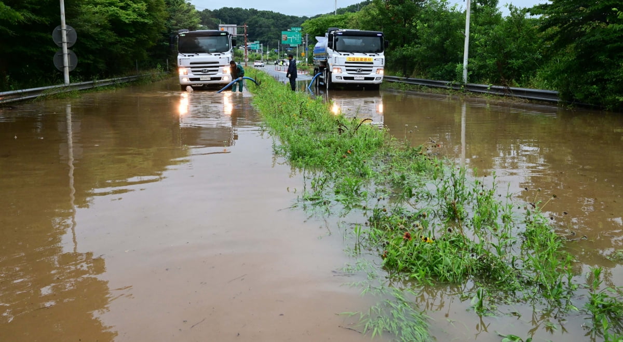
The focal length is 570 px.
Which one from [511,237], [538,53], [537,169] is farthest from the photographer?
[538,53]

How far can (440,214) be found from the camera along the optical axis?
5.60 metres

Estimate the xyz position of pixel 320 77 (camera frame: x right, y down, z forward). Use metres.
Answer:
(0.44, -4.86, 29.53)

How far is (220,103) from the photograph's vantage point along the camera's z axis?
18641 mm

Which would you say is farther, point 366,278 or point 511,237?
point 511,237

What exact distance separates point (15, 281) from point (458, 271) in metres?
3.10

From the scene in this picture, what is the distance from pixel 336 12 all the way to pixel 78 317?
218 feet

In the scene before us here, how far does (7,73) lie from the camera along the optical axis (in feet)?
71.9

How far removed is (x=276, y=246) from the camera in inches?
184

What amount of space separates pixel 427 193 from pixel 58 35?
1931cm

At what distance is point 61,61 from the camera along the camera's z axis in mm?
22297

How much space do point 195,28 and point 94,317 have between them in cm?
5753

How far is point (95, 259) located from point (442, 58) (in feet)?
84.7

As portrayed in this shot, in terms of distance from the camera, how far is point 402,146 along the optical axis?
9594 millimetres

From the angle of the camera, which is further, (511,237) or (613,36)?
(613,36)

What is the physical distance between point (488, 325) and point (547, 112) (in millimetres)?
13511

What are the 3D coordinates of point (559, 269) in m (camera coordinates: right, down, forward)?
(1.82, 0.72, 4.19)

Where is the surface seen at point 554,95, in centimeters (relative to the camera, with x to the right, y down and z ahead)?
(754, -235, 1770)

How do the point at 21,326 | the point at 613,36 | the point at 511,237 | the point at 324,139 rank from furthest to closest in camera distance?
1. the point at 613,36
2. the point at 324,139
3. the point at 511,237
4. the point at 21,326

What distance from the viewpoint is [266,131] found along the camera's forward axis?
11875 mm

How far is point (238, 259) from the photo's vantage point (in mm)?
4391

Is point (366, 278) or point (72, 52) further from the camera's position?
point (72, 52)

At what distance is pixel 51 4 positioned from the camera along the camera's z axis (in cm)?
2258
